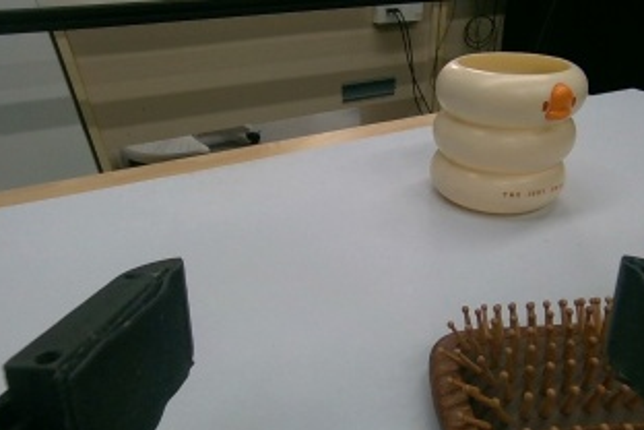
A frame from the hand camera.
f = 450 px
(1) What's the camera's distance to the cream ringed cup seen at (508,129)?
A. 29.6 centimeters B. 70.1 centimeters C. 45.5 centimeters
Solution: A.
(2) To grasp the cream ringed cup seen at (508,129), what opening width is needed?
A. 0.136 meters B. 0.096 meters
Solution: B.
